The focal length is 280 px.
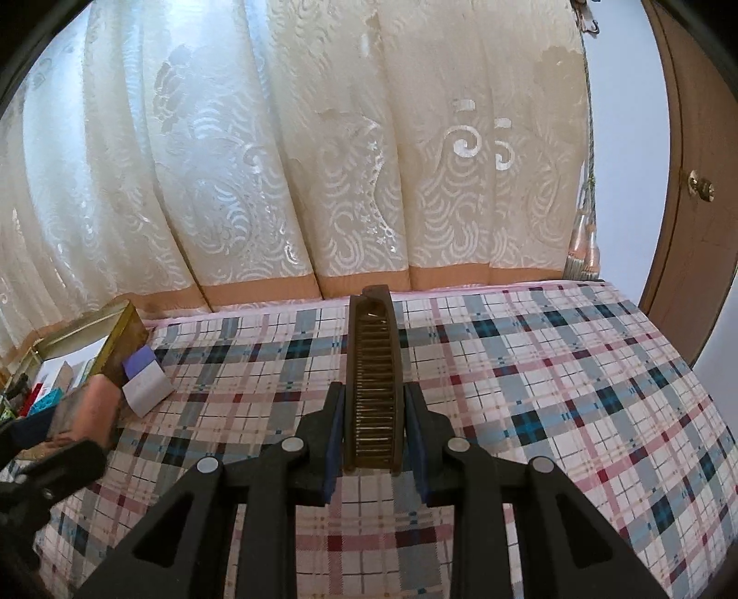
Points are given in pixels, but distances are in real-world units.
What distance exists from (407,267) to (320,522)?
0.807ft

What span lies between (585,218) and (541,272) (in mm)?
122

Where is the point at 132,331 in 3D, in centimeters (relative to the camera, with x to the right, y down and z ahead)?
(-28.0, 1.7, 24.3)

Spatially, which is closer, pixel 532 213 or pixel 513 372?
pixel 513 372

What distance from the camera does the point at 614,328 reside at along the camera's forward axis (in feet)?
0.74

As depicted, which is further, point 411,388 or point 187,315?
point 187,315

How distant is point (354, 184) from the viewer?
23.6cm

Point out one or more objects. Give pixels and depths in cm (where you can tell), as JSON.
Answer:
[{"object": "brown door", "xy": [692, 208]}, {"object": "long brown comb", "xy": [374, 350], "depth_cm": 13.1}, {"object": "cream curtain", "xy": [323, 161], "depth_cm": 22.3}, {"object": "plaid cloth", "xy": [577, 392], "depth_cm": 17.4}]

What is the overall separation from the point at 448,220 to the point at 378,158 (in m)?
0.09

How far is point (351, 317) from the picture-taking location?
14.3 cm

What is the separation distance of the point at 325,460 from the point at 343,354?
0.527ft

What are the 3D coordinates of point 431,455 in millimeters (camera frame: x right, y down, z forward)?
(18, 42, 77)

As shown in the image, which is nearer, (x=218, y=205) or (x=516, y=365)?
(x=516, y=365)

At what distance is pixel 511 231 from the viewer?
10.46 inches

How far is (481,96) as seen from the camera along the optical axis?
174 millimetres

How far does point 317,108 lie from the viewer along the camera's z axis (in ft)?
0.62

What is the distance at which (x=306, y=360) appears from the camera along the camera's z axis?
23.4 cm

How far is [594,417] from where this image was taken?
0.15 m
